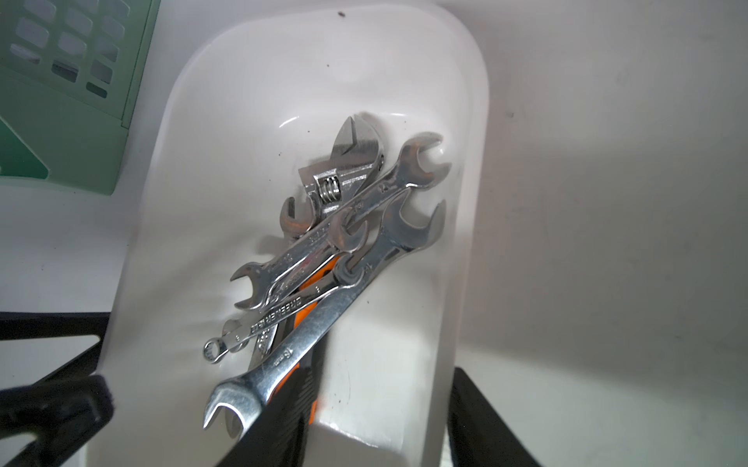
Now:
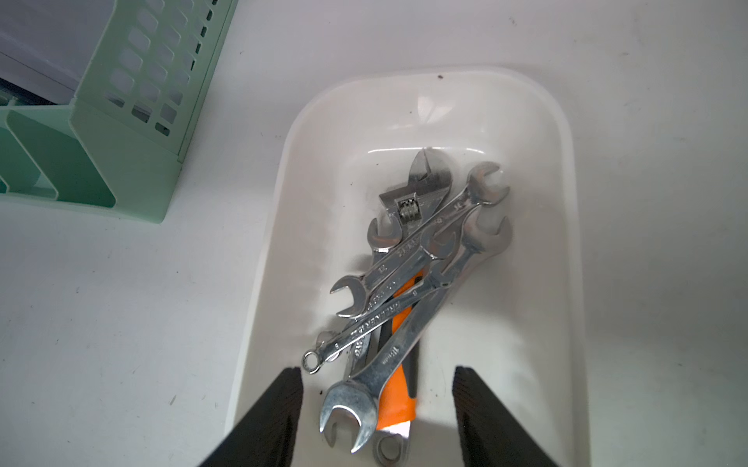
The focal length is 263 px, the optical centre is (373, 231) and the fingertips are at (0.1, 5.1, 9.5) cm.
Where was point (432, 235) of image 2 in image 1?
[344, 223]
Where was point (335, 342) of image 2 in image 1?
[236, 334]
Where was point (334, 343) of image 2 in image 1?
[235, 334]
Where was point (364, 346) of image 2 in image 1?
[269, 340]
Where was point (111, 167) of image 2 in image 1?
[37, 134]
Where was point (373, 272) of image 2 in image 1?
[278, 261]
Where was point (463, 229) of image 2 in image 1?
[383, 216]
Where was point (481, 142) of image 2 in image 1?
[420, 106]
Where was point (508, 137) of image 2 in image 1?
[445, 102]
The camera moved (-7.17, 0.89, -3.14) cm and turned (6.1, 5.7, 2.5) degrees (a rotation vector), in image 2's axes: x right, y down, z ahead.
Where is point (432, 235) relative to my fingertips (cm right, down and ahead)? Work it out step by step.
Match in image 1: (344, 223)
Lens distortion: small
Without the rotation = (344, 223) rotated by (-6.1, -5.7, -2.5) degrees = (317, 253)
Parallax in x = 317 - 432 = -115 px
Pixels from centre = 317 - 373 = -56 px
Depth = (focal length * move right - pixels from centre * move ahead) / parallax = (263 * (-7.17) - (-56) * (-3.14)) / (-115) = (-1885.71 - 175.84) / (-115) = -2061.55 / (-115) = 17.9 cm
Right of the camera = (x - centre x) * depth / focal length = (432 - 373) * 17.9 / 263 = 4.0 cm
Down from the camera = (y - centre y) * depth / focal length = (235 - 231) * 17.9 / 263 = 0.3 cm
Offset = (right, down, depth) - fingertips = (4.0, 0.3, 17.9) - (0.1, 5.1, 9.5) = (3.9, -4.8, 8.4) cm
If I closed now, would that point be between the fingertips? no
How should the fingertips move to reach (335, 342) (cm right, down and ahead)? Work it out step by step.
Match in image 1: (236, 334)
Lens distortion: small
Without the rotation = (236, 334) rotated by (-6.1, -5.7, -2.5) degrees = (198, 383)
Parallax in x = 198 - 335 = -137 px
Pixels from centre = 198 - 373 = -175 px
Depth = (focal length * move right - pixels from centre * move ahead) / parallax = (263 * (-7.17) - (-175) * (-3.14)) / (-137) = (-1885.71 - 549.5) / (-137) = -2435.21 / (-137) = 17.8 cm
Right of the camera: about -2.6 cm
Down from the camera: about 7.0 cm
Offset = (right, down, depth) - fingertips = (-2.6, 7.0, 17.8) - (0.1, 5.1, 9.5) = (-2.7, 1.9, 8.3) cm
If I closed now, would that point be between the fingertips? no
